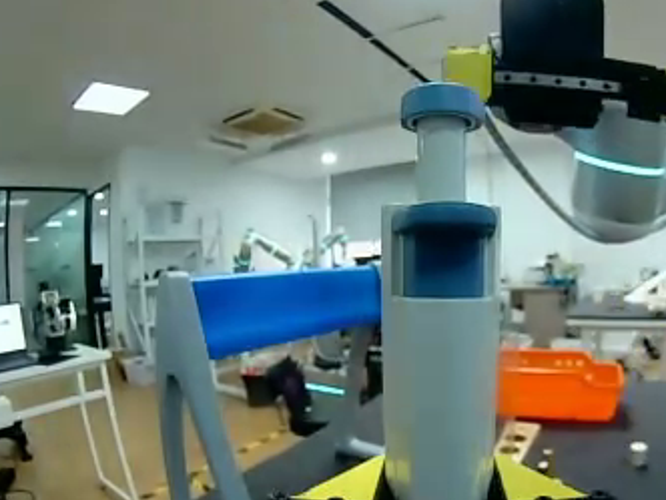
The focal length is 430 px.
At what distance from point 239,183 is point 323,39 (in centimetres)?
319.0

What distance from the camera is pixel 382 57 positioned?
3107 millimetres

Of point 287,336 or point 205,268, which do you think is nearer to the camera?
point 287,336

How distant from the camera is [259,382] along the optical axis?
3097 mm

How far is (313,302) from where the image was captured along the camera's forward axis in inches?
16.71

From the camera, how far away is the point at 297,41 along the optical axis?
2825 millimetres

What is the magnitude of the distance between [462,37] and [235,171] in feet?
12.27

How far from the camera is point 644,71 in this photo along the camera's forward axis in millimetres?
186

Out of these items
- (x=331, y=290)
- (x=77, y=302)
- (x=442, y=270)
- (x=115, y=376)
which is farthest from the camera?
(x=77, y=302)

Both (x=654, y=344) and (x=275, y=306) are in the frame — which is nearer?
(x=275, y=306)

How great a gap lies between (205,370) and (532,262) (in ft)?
17.57

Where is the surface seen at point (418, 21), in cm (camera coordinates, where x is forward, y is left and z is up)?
(253.4, -47.8, 154.8)

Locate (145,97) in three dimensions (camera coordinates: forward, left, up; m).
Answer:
(3.466, 1.770, 1.394)

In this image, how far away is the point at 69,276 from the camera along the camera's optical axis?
5.08m

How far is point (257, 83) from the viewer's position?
11.526 ft

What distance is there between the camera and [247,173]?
583.0 centimetres

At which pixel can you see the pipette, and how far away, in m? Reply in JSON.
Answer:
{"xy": [440, 340], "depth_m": 0.081}

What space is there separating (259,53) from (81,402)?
2572 millimetres
